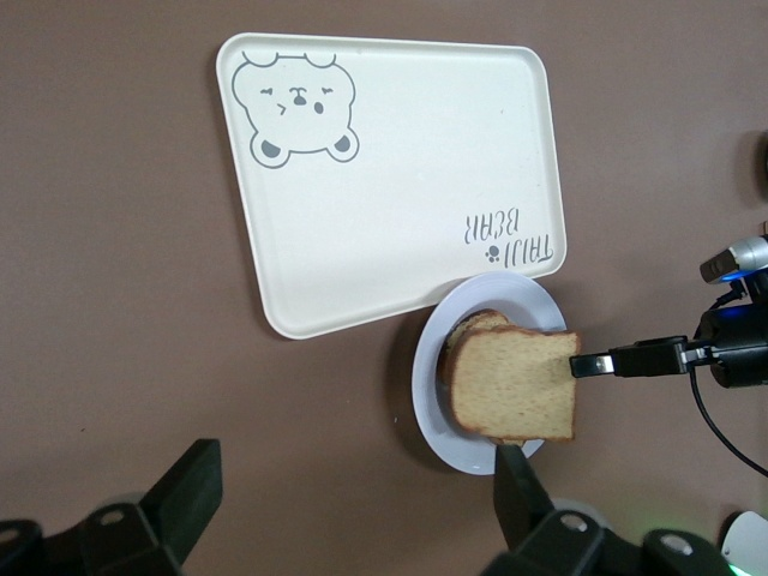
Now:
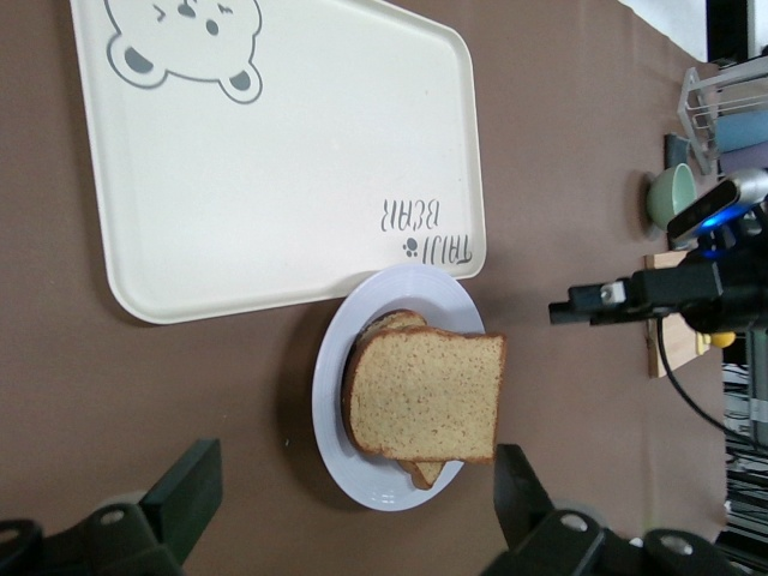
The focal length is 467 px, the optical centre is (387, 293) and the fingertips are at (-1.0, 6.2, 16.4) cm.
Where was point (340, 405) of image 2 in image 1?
[436, 391]
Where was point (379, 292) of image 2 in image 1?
[466, 297]
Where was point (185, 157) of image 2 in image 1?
[307, 213]
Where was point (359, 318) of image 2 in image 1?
[449, 320]
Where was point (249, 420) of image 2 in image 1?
[366, 404]
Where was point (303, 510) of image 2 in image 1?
[411, 472]
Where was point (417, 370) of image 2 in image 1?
[505, 362]
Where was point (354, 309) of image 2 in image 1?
[444, 313]
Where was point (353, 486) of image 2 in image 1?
[450, 456]
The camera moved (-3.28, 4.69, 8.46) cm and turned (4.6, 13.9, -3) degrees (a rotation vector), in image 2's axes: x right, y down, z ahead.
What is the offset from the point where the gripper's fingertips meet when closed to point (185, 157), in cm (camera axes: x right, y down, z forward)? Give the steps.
Same point in image 1: (307, 213)
Lens distortion: small
With the camera's turn undone = (307, 213) rotated by (-4.6, -13.9, 3) degrees = (188, 239)
Parallax in y = 239 - 157 = 82 px
Pixels from centre = 239 - 293 = -54 px
Depth = (focal length * move down - pixels from centre * move ahead) / parallax = (467 * 4.69 - (-54) * 8.46) / 82 = (2190.23 - (-456.84)) / 82 = 2647.07 / 82 = 32.3 cm
Right of the camera: about -14.1 cm
Down from the camera: about -9.5 cm
Offset = (right, down, depth) - fingertips = (-14.1, -9.5, 32.3) - (-1.0, 6.2, 16.4) = (-13.1, -15.7, 15.9) cm
Would closing now pinch that exact spot? no
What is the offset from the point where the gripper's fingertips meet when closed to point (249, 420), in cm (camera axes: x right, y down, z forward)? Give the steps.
Same point in image 1: (366, 404)
Lens distortion: small
With the camera's turn undone = (366, 404) rotated by (-4.6, -13.9, 3) degrees = (240, 446)
Parallax in y = 446 - 420 = 26 px
Pixels from centre = 446 - 293 = 153 px
Depth = (focal length * move down - pixels from centre * move ahead) / parallax = (467 * 4.69 - 153 * 8.46) / 26 = (2190.23 - 1294.38) / 26 = 895.85 / 26 = 34.5 cm
Right of the camera: about -10.4 cm
Down from the camera: about 9.5 cm
Offset = (right, down, depth) - fingertips = (-10.4, 9.5, 34.5) - (-1.0, 6.2, 16.4) = (-9.4, 3.3, 18.1) cm
Would closing now pinch that exact spot? no
